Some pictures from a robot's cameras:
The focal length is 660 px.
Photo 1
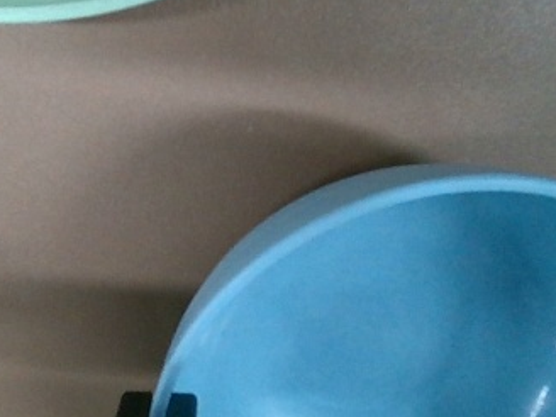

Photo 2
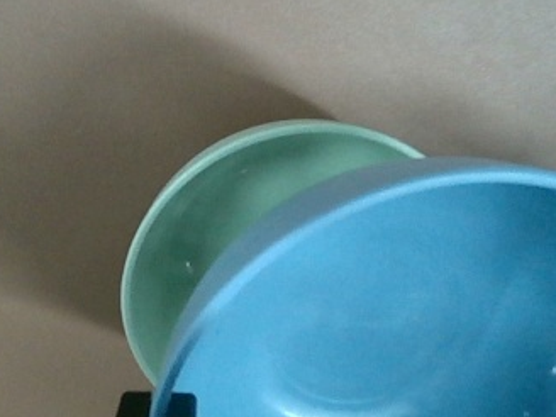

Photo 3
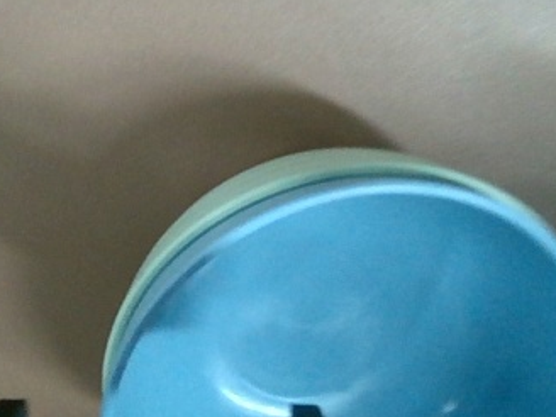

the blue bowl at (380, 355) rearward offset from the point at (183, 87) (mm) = 35
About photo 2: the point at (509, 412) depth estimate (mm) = 199
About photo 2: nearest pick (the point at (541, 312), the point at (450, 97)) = point at (541, 312)
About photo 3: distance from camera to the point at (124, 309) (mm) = 161
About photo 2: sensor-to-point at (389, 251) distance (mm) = 182
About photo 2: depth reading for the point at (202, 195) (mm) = 257
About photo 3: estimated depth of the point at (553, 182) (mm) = 231
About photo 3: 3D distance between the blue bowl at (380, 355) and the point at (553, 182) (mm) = 82
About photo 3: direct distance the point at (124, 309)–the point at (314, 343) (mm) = 87
